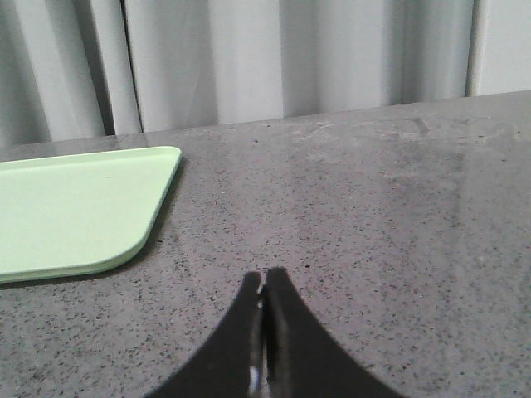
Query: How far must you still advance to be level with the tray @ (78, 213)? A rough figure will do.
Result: 10 inches
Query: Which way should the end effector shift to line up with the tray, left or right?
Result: Left
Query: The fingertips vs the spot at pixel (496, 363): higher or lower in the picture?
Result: Higher
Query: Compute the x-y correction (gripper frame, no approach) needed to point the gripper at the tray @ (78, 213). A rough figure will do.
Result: Left by 7 inches, down by 3 inches
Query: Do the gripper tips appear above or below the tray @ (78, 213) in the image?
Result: Below
